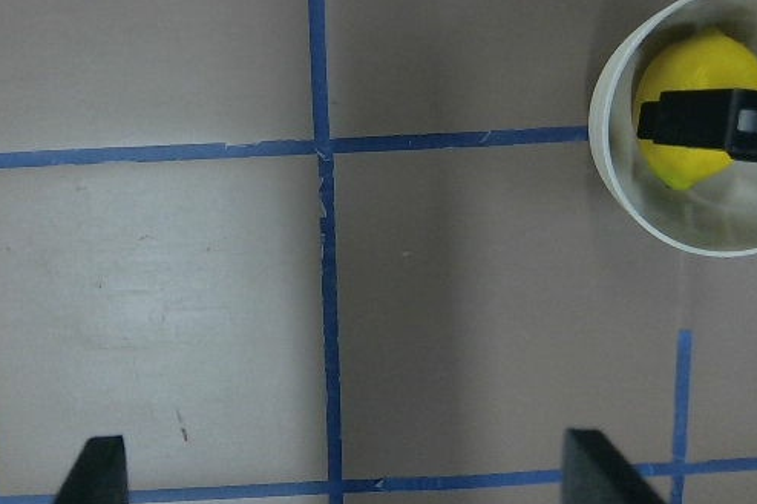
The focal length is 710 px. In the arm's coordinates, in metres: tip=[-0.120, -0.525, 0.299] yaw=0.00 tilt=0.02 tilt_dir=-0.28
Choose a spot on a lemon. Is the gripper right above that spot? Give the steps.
Lemon: pixel (707, 60)
Spot straight below the gripper: (297, 225)
Offset right in the image ≈ 0.230 m
Offset up in the image ≈ 0.099 m
Image right, in the arm's axes = (cos(yaw), sin(yaw)) = (cos(0.00), sin(0.00)) = (1.000, 0.000)
Image up, in the arm's axes = (-sin(yaw), cos(yaw)) = (0.000, 1.000)
Move = offset right · image right + offset up · image up = 0.230 · (1.000, 0.000) + 0.099 · (0.000, 1.000) = (0.230, 0.099) m
Goal = tip + move = (-0.120, -0.525) + (0.230, 0.099) = (0.110, -0.426) m
Distance to move = √(0.230² + 0.099²) = 0.250 m
Lined up (within 0.02 m)? 0.250 ≥ 0.02, so no
